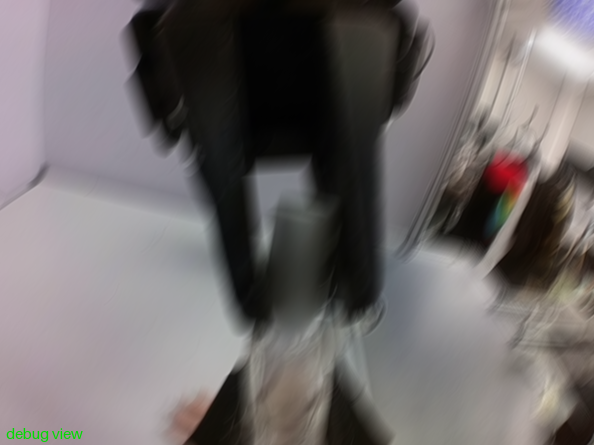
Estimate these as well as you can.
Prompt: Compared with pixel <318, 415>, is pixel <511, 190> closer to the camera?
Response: No.

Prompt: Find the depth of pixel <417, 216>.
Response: 76.6 cm.

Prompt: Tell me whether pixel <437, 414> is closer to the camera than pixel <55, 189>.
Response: Yes.

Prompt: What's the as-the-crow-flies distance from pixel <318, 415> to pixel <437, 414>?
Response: 44.4 cm.

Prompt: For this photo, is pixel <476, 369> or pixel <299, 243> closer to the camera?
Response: Pixel <299, 243>.

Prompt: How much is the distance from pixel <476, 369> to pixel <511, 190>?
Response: 98.0 cm.

